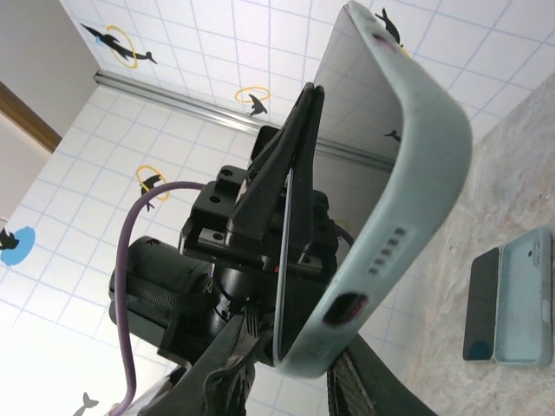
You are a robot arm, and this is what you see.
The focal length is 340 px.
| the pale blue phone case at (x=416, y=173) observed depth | 5 cm |
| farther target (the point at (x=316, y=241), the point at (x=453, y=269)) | The point at (x=453, y=269) |
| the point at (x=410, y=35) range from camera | 53 cm |
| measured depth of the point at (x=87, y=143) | 87 cm |
